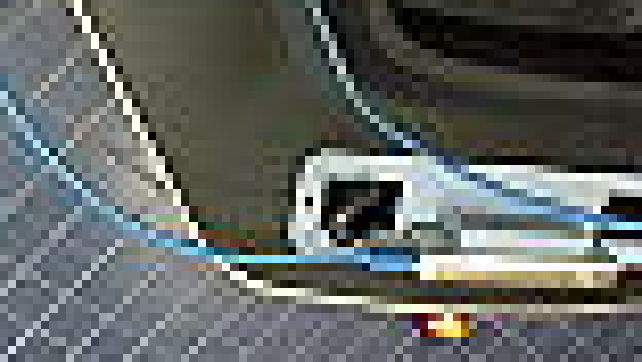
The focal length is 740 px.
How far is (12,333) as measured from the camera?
745 millimetres

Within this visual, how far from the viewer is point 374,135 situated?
0.361 metres

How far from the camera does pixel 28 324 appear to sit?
74.6 cm

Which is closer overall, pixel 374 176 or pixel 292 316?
pixel 374 176

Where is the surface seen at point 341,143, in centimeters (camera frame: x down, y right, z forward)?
(-1.8, 1.0, 36.0)

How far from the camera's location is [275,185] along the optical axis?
0.359 m

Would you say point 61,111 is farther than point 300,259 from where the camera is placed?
Yes

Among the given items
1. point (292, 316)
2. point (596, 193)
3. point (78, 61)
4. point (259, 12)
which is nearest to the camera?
point (259, 12)

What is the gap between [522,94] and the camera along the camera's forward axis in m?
0.339

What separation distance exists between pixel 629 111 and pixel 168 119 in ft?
0.776

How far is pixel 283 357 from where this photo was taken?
85.3cm

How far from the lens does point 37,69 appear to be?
24.88 inches

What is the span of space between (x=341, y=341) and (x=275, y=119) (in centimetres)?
56.3

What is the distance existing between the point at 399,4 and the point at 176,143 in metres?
0.134

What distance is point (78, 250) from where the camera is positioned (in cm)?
72.3

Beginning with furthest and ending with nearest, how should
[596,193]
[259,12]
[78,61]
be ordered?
[78,61]
[596,193]
[259,12]

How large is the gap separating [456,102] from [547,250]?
0.089m

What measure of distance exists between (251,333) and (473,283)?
464mm

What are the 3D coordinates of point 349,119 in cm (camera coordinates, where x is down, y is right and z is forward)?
(-3.0, 1.3, 35.5)

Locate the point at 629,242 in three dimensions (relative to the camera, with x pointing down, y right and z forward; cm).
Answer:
(3.5, 17.4, 42.7)

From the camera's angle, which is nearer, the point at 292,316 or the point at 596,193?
the point at 596,193

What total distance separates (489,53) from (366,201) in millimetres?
92

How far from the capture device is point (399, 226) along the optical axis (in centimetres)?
38.0
